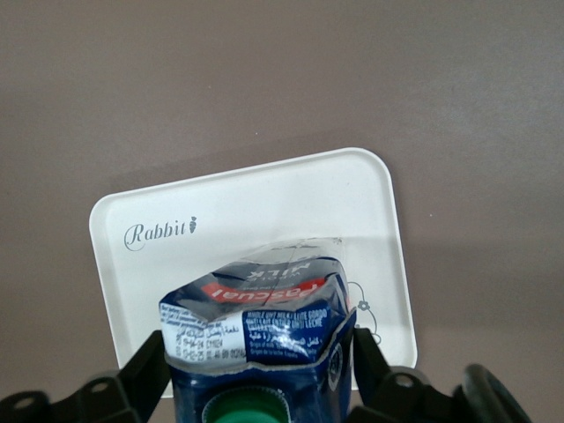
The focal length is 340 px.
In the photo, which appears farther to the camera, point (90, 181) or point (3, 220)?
point (3, 220)

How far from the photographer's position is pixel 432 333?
307mm

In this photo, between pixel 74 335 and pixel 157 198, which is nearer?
pixel 157 198

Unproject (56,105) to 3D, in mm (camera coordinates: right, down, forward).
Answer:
(-243, -115, 360)

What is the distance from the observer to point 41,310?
391 millimetres

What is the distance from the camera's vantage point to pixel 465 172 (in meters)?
0.288

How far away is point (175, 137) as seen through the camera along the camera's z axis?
33.7 cm

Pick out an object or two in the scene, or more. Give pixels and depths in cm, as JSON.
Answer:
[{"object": "milk", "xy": [256, 340], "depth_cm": 11.9}]

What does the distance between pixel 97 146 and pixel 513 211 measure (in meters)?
0.401

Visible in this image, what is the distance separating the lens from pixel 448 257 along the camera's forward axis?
29.8 centimetres

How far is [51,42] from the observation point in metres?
0.355

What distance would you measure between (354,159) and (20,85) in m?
0.366

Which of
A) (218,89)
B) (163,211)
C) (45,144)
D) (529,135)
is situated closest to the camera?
(529,135)

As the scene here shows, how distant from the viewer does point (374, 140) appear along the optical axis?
30.0cm

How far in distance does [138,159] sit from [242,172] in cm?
11.3

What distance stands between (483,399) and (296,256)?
0.640ft

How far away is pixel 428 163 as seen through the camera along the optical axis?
0.962 ft

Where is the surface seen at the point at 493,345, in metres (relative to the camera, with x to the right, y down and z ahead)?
(0.184, 0.116, 0.297)
